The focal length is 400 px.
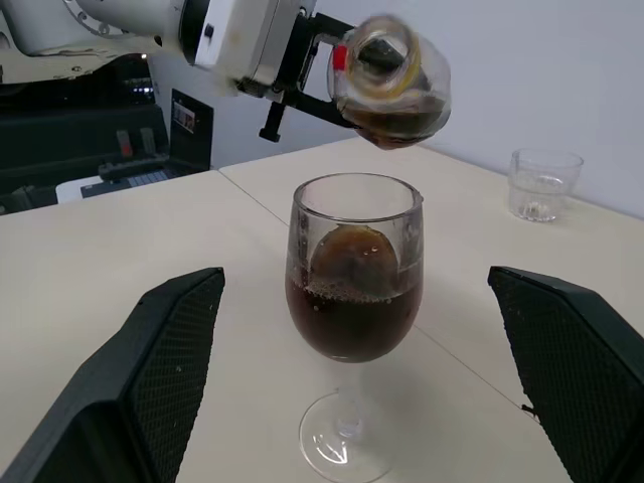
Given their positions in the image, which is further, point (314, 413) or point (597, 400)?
point (314, 413)

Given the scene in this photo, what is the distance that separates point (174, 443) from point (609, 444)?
0.07m

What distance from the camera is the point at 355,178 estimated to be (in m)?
0.21

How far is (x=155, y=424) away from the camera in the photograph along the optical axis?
63 millimetres

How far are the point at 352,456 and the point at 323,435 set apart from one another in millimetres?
25

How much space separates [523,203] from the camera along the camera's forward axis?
51.9cm

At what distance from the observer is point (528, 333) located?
0.278ft

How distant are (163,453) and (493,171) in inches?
28.90

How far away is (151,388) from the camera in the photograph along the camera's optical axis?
0.06 metres

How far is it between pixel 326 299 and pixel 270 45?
12.1 centimetres

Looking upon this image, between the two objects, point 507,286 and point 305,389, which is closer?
point 507,286

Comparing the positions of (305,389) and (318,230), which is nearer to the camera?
(318,230)

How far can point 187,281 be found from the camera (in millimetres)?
84

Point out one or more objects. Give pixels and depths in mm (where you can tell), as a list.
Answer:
- dark drink [352,317]: 186 mm
- short clear tumbler [543,183]

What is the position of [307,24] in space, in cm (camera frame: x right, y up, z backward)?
(-0.3, 10.9, -19.4)

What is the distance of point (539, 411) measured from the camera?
0.08 m

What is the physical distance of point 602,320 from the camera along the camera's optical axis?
6.8cm

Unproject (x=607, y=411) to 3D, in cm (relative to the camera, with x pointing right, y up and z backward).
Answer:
(4.7, -2.7, -6.2)
